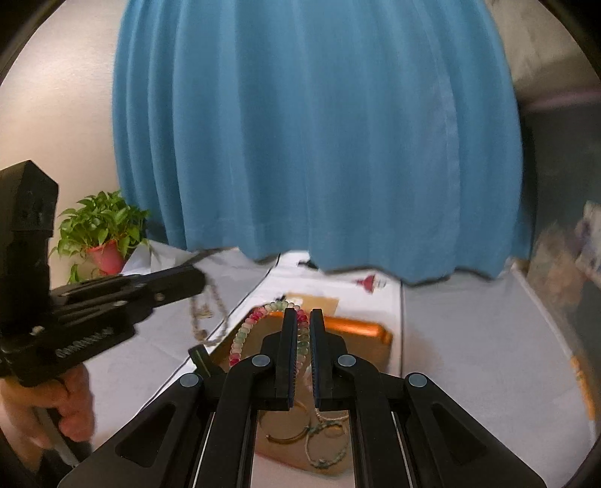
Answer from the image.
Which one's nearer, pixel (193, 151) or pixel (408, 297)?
pixel (408, 297)
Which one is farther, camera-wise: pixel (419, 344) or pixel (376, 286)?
pixel (376, 286)
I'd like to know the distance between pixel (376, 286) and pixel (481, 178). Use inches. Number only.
13.1
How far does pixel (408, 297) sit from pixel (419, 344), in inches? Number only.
5.3
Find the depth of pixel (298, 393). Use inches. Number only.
10.2
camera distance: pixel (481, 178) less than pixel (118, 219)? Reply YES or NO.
YES
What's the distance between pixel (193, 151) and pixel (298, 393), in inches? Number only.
24.8
